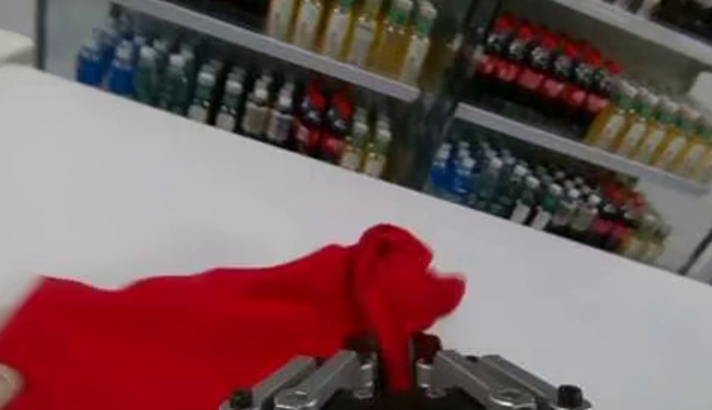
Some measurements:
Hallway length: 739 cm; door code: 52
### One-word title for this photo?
Fabric

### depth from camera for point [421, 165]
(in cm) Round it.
134

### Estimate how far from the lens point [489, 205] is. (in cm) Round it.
152

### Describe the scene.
A robot gripper is at the bottom of the view, holding or touching a piece of red fabric over a white surface. Behind it, shelves are lined with rows of bottles in several colours, including blue, red and yellow. The picture is tilted and a bit blurry.

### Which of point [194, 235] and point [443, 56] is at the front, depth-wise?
point [194, 235]

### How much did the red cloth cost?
Can't tell from the photo.

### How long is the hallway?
The hallway is 739 cm long.

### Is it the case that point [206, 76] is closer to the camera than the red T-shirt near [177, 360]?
No

